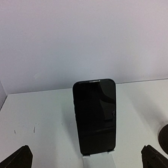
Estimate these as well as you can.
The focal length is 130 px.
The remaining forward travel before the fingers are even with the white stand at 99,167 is 8.8 cm.
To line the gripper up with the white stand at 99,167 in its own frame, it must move 17.3 cm down.
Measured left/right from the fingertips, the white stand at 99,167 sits 2.9 cm to the right.
